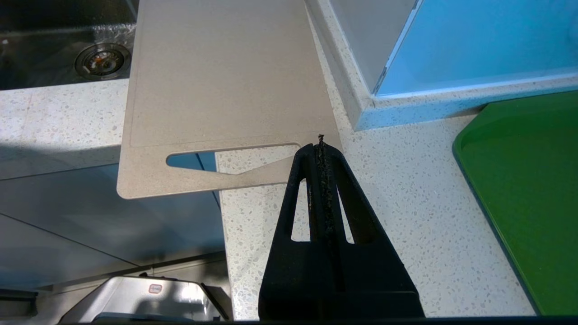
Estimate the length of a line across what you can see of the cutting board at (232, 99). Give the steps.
Real size ≈ 23.4 cm
Edges: (127, 99), (328, 99)
Size in the image = 328 - 127 = 201 px
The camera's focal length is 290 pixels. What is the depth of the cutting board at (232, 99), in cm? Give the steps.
Distance from the camera = focal length · real size / size in the image = 290 · 23.4 / 201 = 33.8 cm
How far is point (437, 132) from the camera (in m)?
0.347
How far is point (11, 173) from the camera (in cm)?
32.8
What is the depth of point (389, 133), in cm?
34.0
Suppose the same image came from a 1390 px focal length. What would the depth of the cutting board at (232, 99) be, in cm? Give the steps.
Distance from the camera = focal length · real size / size in the image = 1390 · 23.4 / 201 = 161.8 cm
